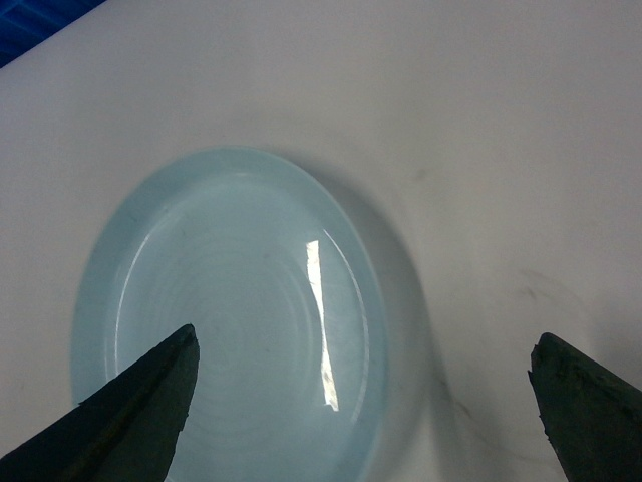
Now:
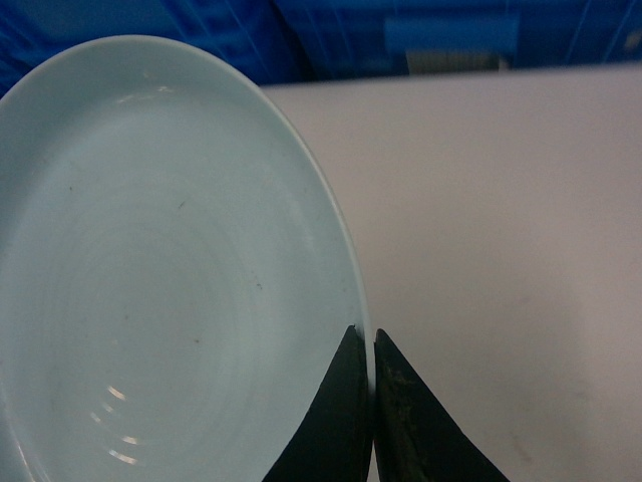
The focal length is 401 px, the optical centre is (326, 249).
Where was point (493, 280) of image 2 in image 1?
[395, 198]
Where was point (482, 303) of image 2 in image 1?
[385, 236]
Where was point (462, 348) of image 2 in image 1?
[369, 309]
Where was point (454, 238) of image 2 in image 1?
[336, 153]
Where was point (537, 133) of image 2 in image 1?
out of view
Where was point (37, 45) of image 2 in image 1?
out of view
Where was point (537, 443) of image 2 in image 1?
[493, 428]
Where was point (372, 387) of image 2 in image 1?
on the gripper
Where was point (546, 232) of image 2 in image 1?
[460, 103]
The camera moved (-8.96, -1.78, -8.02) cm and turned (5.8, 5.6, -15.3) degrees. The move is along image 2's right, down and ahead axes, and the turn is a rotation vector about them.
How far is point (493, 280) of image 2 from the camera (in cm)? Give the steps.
In image 1: (395, 198)
Lens distortion: small
Corrected for the turn = (395, 198) rotated by (-5.8, -5.6, 15.3) degrees = (361, 253)
Shift in x = 361 - 493 = -132 px
Pixels from centre = 361 - 326 = 35 px
Depth = (focal length · move right - pixels from centre · move ahead) / shift = (401 · (-8.96) - 35 · (-8.02)) / (-132) = (-3592.96 - (-280.7)) / (-132) = -3312.26 / (-132) = 25.1 cm
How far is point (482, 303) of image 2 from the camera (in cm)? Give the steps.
In image 1: (385, 236)
Lens distortion: small
Corrected for the turn = (385, 236) rotated by (-5.8, -5.6, 15.3) degrees = (342, 287)
Shift in x = 342 - 482 = -140 px
Pixels from centre = 342 - 326 = 16 px
Depth = (focal length · move right - pixels from centre · move ahead) / shift = (401 · (-8.96) - 16 · (-8.02)) / (-140) = (-3592.96 - (-128.32)) / (-140) = -3464.64 / (-140) = 24.7 cm
